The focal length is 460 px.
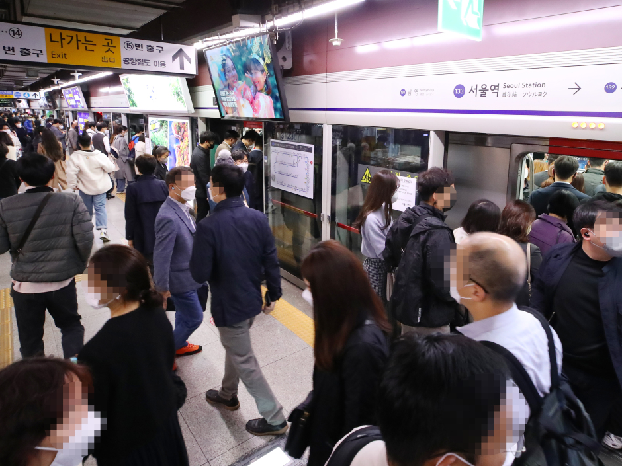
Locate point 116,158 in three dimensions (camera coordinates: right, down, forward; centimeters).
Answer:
(-457, -175, 1114)

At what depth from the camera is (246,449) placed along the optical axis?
2968 millimetres

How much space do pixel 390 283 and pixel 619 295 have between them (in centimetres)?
181

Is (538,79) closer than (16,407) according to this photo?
No

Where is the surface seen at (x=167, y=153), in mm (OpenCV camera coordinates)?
(-2198, -1236, 7221)

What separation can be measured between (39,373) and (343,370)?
95 cm

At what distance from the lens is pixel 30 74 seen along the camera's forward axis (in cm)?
1860

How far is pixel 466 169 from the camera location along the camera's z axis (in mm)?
3655

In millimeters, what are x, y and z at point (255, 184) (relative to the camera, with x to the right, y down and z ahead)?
(-744, -668, 6295)

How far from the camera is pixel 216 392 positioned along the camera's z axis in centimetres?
346

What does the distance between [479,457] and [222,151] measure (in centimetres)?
551

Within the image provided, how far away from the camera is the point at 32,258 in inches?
127

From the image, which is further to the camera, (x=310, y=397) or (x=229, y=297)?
(x=229, y=297)

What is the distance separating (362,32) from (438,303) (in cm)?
275

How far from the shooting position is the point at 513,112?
2.94 m

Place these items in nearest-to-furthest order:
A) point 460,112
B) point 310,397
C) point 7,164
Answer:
point 310,397
point 460,112
point 7,164

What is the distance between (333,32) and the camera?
4593 mm

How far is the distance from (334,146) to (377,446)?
158 inches

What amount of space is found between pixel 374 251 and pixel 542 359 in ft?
7.13

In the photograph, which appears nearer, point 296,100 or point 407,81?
point 407,81

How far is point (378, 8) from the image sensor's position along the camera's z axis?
402cm

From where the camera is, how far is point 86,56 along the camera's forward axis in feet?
16.3

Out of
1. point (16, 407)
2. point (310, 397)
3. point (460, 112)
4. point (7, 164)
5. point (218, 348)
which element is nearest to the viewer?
point (16, 407)
